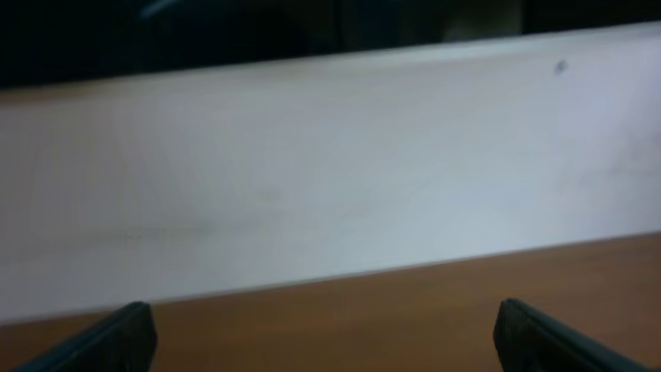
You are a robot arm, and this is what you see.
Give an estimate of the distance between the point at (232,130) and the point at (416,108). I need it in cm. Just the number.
30.9
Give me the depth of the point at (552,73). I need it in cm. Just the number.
62.6
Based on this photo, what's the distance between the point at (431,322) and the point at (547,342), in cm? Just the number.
45.8
